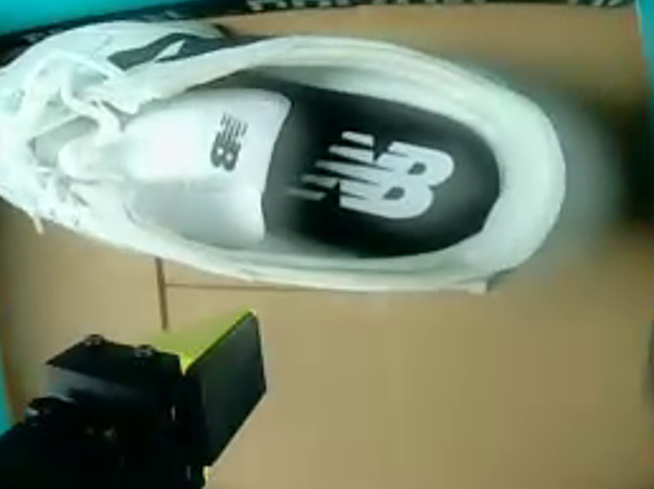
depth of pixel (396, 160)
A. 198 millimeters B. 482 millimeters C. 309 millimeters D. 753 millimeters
A.
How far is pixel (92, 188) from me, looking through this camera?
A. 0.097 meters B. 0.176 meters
B.
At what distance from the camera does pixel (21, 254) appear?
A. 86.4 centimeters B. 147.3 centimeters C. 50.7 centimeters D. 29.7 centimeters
D.
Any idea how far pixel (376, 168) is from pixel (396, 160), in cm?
0.8 centimeters
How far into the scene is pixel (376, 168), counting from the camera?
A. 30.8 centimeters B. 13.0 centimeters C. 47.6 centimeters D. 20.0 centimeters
D.
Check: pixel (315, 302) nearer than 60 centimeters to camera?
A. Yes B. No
A.
